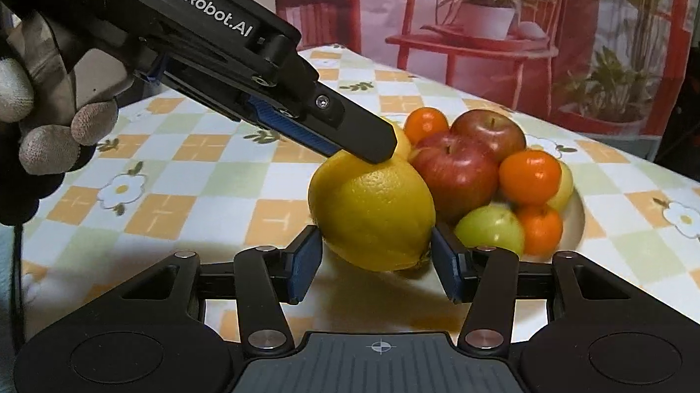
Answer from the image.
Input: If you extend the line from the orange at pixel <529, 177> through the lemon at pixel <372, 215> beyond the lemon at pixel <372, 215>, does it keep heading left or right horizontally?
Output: Left.
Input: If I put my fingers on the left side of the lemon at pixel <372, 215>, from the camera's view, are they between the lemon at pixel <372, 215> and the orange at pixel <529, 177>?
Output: No.
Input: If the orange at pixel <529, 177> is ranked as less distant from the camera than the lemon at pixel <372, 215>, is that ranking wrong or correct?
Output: Wrong.
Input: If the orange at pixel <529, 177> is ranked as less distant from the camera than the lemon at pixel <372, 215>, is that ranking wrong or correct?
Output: Wrong.
